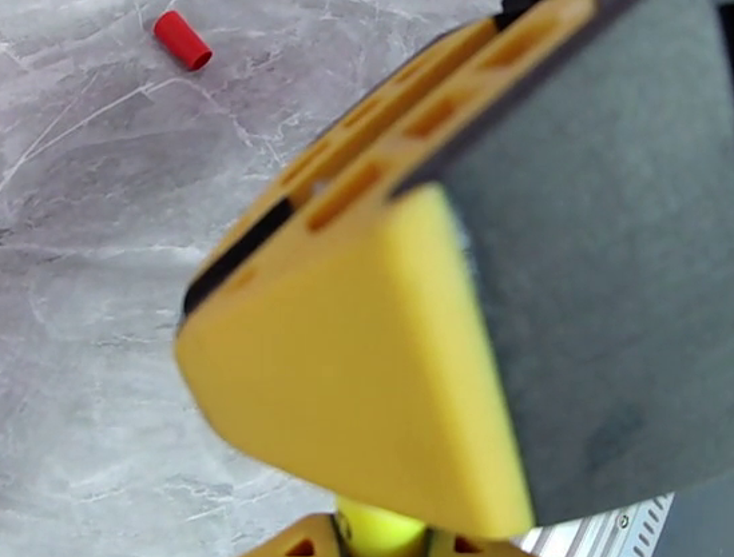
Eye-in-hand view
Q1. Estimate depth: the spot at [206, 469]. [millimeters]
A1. Depth: 236 millimeters.

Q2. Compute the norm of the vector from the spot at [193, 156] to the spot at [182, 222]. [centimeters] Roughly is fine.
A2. Close to 4 centimeters.

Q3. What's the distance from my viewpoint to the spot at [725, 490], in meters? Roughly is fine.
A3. 0.41 meters from the camera.

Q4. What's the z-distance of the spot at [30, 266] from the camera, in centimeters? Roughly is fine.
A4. It's roughly 22 centimeters from the lens.

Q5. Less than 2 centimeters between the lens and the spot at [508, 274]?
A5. no

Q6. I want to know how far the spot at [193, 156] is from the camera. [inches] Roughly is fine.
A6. Roughly 11 inches from the viewpoint.

